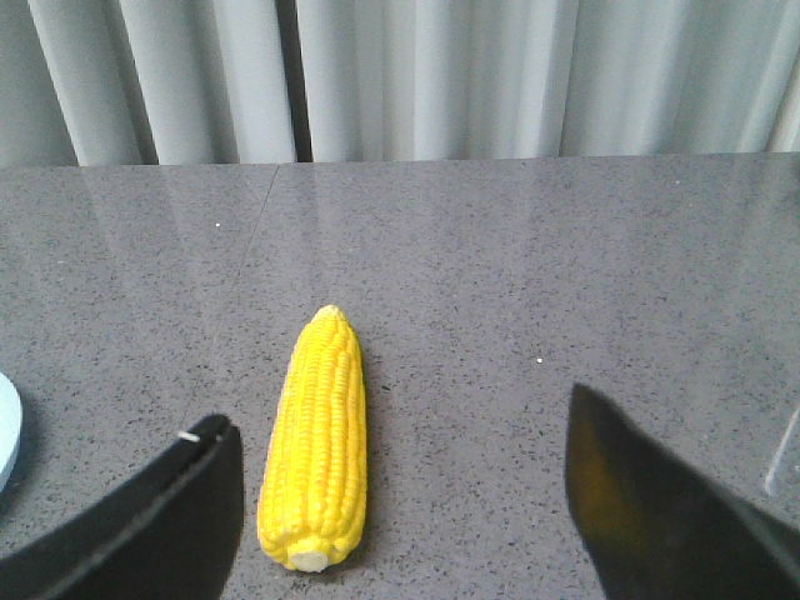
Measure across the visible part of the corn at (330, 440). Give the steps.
True span ≈ 5.0 cm
Opposite edges: (272, 430), (368, 447)
Span in pixels = √((368 − 272)² + (447 − 430)²) = 97 px
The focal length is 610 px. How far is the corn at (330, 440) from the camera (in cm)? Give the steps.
Distance = focal length × true span ÷ span in pixels = 610 × 5.0 ÷ 97 = 31.4 cm
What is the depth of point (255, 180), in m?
0.652
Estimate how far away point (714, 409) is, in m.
0.377
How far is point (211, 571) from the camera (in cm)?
9.9
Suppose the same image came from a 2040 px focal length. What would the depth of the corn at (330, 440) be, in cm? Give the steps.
Distance = focal length × true span ÷ span in pixels = 2040 × 5.0 ÷ 97 = 105.2 cm
